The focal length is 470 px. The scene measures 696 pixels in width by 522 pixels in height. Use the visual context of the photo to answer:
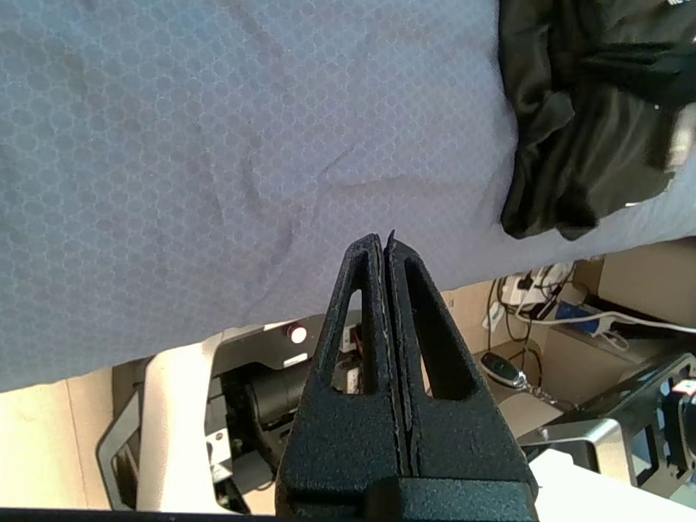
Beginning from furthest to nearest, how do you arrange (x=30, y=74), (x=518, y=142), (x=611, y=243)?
(x=611, y=243) → (x=518, y=142) → (x=30, y=74)

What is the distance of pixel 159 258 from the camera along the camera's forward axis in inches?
9.16

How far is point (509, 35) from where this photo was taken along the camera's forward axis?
31.0 centimetres

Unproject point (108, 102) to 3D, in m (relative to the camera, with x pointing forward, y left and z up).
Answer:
(0.195, 0.101, 0.067)

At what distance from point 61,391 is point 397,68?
77.9 cm

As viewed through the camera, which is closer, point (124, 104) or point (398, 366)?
point (398, 366)

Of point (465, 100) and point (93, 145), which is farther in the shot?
point (465, 100)

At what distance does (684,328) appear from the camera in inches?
48.61

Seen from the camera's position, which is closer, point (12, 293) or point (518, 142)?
point (12, 293)

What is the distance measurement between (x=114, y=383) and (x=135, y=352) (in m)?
0.591

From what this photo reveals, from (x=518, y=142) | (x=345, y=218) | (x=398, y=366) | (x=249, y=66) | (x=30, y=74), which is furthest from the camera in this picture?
(x=518, y=142)

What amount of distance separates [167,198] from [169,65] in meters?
0.059

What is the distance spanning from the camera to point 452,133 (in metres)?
0.312

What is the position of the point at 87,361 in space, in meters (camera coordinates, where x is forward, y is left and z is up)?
(0.252, 0.143, -0.055)

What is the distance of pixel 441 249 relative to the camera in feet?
1.184

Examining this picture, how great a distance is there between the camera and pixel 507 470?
0.234ft

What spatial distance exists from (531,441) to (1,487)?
82.4 centimetres

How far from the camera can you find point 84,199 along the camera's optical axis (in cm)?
20.2

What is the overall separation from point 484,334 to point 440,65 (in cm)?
120.9

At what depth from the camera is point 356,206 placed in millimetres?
289

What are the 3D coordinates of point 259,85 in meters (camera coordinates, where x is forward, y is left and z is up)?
(0.226, 0.043, 0.085)

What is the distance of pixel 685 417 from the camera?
0.562 meters
